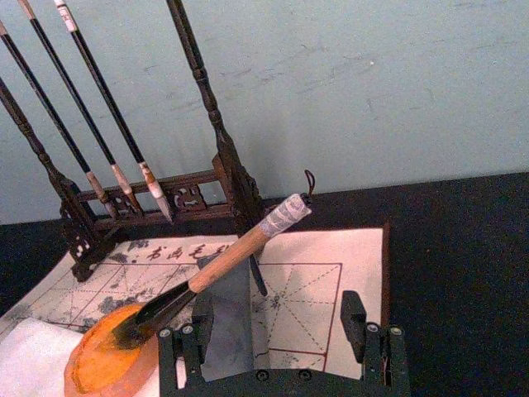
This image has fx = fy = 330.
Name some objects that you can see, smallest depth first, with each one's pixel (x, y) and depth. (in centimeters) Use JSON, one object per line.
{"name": "calligraphy practice sheet", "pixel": [297, 324], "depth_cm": 27.9}
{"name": "orange dish", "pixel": [97, 367], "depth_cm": 28.1}
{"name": "large calligraphy brush", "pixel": [133, 332], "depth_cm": 30.0}
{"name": "white paper", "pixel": [34, 357], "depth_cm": 33.7}
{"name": "dark wooden brush stand", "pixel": [91, 237], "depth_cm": 45.4}

